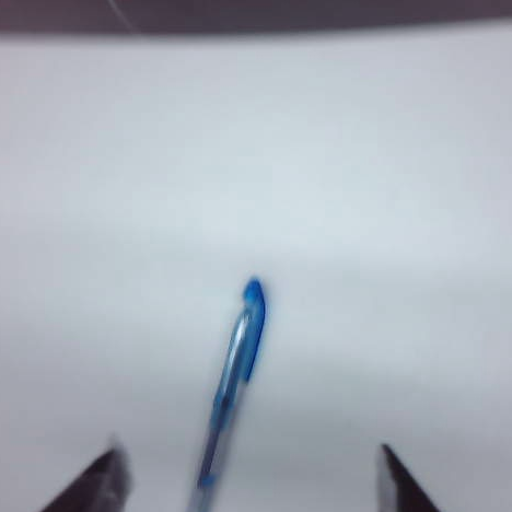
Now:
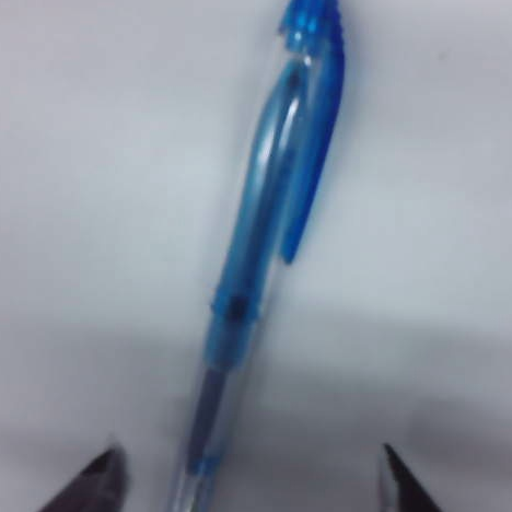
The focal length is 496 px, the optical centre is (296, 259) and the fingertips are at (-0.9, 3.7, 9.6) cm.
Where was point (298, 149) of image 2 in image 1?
[248, 337]
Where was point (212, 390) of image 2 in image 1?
[213, 439]
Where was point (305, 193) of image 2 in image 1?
[254, 351]
